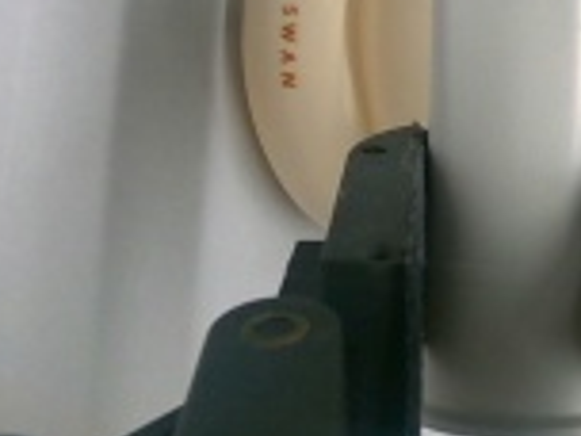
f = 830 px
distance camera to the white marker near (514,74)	8.2 centimetres
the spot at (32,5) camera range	14.9 centimetres
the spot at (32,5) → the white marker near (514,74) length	9.7 centimetres
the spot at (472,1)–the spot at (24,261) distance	9.7 centimetres
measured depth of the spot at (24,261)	15.2 centimetres
